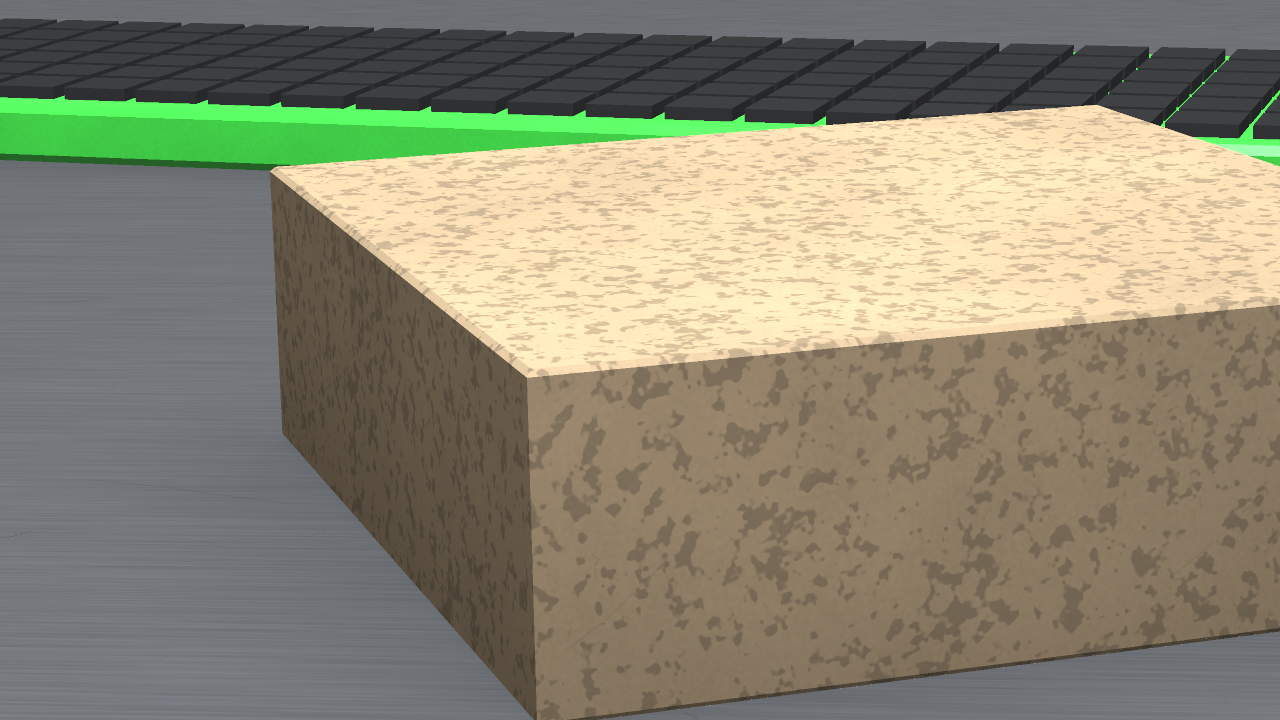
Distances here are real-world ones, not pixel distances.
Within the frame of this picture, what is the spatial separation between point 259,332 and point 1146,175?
0.608 feet

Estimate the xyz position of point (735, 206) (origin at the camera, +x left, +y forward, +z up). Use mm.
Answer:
(-14, 491, 23)

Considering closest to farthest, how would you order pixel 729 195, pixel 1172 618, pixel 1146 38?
pixel 1172 618 < pixel 729 195 < pixel 1146 38

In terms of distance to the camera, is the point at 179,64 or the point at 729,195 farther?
the point at 179,64

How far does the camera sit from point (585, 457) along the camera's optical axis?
0.399m

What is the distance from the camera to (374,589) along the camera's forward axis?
462mm

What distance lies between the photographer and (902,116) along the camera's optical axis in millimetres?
746

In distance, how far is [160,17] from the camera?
1051 mm

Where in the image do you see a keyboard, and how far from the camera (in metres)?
[554, 89], 0.783 metres

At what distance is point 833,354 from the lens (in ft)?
1.332

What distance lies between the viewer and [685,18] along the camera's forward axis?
3.360ft

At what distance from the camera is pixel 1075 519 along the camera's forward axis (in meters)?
0.421

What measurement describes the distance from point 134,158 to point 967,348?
414mm

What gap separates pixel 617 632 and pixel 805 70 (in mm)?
420

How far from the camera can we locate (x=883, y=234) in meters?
0.469

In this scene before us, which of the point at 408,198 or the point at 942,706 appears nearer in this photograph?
the point at 942,706

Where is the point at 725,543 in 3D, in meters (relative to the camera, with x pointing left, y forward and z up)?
(-0.010, 0.407, -0.022)

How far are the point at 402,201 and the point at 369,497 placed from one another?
47 millimetres
